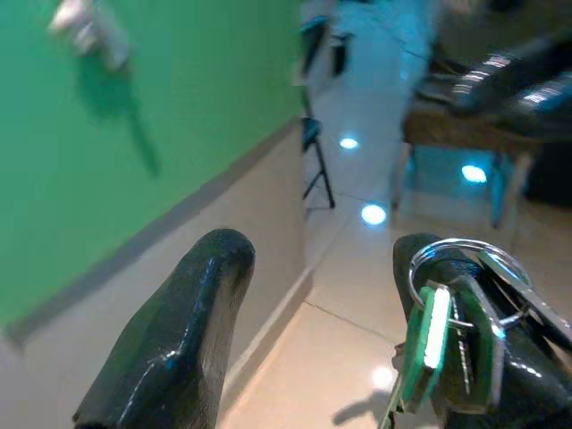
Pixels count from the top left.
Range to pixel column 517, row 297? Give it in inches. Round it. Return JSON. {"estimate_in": 3}
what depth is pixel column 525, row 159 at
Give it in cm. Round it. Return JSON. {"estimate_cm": 107}
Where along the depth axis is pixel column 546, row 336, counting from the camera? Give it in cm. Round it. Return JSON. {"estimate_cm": 6}
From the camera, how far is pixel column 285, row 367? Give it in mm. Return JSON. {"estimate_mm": 925}
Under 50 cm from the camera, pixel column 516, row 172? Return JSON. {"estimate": false}
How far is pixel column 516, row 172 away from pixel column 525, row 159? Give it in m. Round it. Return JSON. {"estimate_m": 0.06}
